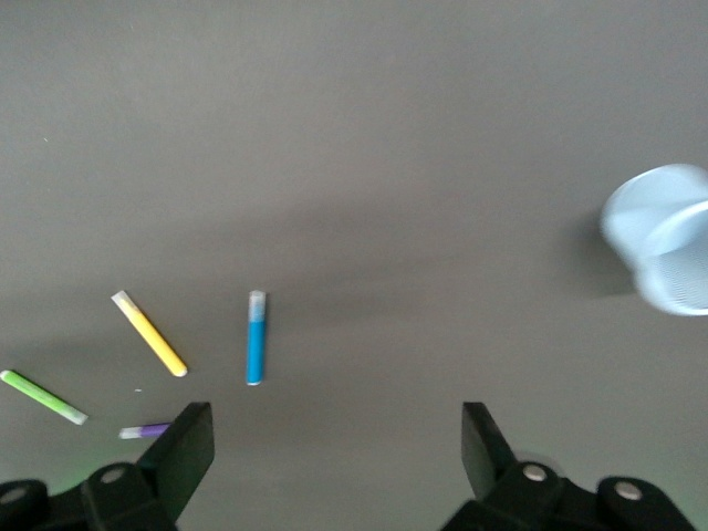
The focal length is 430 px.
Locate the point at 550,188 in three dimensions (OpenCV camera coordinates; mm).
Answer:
(169, -69, 372)

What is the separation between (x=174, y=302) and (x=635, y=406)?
525mm

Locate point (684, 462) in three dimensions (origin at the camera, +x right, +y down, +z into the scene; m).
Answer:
(0.364, 0.218, 0.472)

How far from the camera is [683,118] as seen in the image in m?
0.332

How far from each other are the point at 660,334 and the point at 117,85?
1.881 ft

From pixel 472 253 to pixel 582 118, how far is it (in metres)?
0.145

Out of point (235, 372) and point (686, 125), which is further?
point (235, 372)

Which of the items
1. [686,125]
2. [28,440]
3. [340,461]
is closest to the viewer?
[686,125]

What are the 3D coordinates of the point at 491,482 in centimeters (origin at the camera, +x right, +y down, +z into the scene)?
(3.6, 5.8, 11.5)

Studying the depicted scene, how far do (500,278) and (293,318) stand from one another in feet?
0.740

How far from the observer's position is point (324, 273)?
0.450 m

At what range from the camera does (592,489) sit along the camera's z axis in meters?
0.511

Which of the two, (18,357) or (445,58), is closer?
(445,58)

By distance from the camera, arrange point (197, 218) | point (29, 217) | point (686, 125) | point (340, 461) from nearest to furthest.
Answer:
point (686, 125), point (197, 218), point (29, 217), point (340, 461)

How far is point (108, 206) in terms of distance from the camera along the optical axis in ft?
1.513

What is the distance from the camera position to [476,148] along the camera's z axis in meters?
0.369

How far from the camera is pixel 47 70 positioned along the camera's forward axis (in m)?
0.407

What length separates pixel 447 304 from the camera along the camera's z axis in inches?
17.30

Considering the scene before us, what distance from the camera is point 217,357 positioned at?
1.733ft

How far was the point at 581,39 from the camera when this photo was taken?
0.322 meters

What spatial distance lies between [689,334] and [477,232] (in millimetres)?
228

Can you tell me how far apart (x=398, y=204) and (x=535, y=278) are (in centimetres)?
15.0
